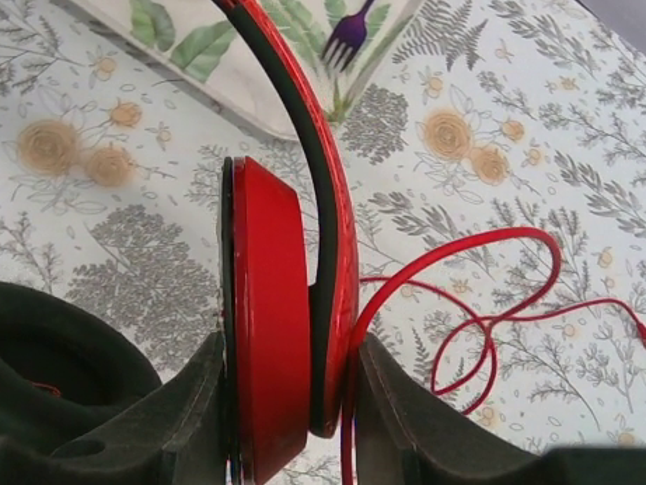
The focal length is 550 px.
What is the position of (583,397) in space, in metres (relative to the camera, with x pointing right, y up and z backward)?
(0.199, -0.118, -0.418)

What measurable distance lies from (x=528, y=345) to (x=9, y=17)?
44.0 centimetres

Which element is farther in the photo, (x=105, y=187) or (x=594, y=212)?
(x=594, y=212)

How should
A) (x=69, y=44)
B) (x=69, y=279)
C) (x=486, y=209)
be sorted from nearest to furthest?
(x=69, y=279)
(x=69, y=44)
(x=486, y=209)

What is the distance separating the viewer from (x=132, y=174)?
37.4cm

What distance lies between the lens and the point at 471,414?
1.297 ft

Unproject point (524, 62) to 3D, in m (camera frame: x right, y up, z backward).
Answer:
(0.166, 0.148, -0.467)

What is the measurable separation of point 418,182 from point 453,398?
161mm

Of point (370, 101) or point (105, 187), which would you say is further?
point (370, 101)

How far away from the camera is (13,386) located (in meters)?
0.148

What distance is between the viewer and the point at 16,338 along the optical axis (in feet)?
0.593

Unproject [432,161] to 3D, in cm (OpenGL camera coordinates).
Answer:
(8.3, 6.1, -42.8)

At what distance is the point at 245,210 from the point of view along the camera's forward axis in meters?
0.124

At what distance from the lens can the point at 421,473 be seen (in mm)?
65

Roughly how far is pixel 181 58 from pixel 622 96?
0.367 m

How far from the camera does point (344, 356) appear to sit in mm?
129

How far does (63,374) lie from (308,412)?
10.5 centimetres

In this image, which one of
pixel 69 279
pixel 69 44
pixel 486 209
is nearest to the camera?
pixel 69 279

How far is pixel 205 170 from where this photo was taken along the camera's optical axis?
386 millimetres

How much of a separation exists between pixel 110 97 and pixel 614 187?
0.400 meters

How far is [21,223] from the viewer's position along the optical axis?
13.81 inches

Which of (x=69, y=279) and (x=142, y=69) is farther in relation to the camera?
(x=142, y=69)

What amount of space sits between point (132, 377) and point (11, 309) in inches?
1.83
